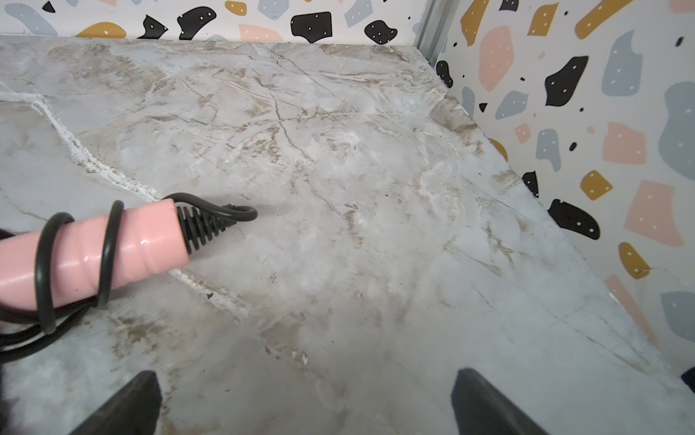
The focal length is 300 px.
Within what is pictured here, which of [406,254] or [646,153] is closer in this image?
[406,254]

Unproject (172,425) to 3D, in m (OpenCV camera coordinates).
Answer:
(-0.078, 0.087, 0.127)

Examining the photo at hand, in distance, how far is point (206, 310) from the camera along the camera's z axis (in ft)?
0.519

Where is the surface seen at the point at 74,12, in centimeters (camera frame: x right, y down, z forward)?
(-31.3, -21.8, 30.4)

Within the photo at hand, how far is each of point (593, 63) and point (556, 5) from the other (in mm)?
68

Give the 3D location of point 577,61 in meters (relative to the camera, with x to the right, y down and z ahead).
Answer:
(0.200, -0.128, 0.296)

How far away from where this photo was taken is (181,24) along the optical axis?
34.5cm

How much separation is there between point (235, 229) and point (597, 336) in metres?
0.231

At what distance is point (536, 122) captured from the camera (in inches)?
13.07

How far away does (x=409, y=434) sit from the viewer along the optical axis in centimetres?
14.9

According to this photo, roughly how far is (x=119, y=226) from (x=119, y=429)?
0.084 m

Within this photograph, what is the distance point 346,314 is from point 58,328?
14.5 centimetres

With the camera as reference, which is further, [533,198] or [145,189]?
[533,198]

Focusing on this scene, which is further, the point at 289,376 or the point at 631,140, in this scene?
the point at 631,140

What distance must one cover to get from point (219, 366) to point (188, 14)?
0.380 metres

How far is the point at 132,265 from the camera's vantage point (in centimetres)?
12.5

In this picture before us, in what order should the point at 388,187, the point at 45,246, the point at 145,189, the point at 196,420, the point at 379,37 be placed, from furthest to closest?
1. the point at 379,37
2. the point at 388,187
3. the point at 145,189
4. the point at 196,420
5. the point at 45,246

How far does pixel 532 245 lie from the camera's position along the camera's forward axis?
0.240 meters

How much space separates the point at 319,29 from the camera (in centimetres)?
39.9

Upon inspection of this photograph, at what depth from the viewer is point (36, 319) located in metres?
0.110

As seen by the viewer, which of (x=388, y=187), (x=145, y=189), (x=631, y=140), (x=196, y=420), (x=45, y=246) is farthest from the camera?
(x=631, y=140)

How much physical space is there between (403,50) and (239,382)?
0.404m

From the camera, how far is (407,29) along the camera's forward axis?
43.2 centimetres
